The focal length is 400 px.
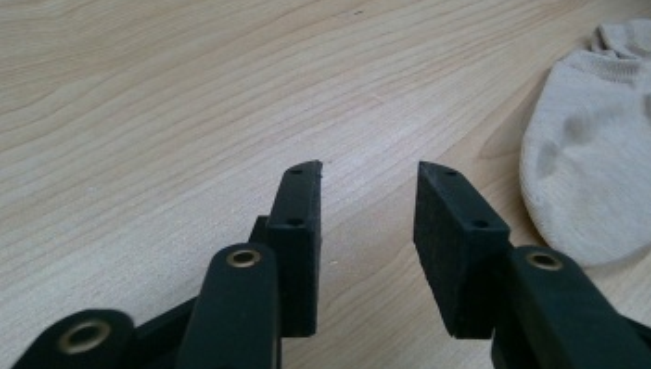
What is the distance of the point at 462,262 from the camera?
2.98 inches

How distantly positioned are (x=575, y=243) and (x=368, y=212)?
0.275ft

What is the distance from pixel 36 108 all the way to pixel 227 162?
84 mm

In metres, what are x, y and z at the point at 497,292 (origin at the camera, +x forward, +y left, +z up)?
(0.075, -0.032, -0.020)

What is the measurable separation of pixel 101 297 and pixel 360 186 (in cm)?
10.1

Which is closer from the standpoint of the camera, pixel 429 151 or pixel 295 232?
pixel 295 232

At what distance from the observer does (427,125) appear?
0.19 metres

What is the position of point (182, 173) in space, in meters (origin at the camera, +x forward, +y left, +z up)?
(0.161, 0.057, 0.004)

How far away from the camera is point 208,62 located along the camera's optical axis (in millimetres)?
192

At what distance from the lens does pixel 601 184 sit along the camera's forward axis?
0.569 feet

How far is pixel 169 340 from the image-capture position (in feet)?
0.22

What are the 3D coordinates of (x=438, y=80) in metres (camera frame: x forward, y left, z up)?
(0.203, -0.058, 0.053)

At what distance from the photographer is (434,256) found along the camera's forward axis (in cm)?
9.0

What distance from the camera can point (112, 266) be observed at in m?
0.14

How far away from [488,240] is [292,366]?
0.08 m

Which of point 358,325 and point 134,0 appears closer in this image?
point 358,325

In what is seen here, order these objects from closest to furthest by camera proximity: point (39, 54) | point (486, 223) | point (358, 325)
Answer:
point (486, 223) < point (358, 325) < point (39, 54)

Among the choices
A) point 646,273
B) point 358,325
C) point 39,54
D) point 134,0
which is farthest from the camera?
point 134,0

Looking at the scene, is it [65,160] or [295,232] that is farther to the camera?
[65,160]

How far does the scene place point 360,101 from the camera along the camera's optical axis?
0.19m

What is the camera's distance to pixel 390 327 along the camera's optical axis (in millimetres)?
139

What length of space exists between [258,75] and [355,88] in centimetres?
4.7

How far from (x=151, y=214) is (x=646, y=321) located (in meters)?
0.19
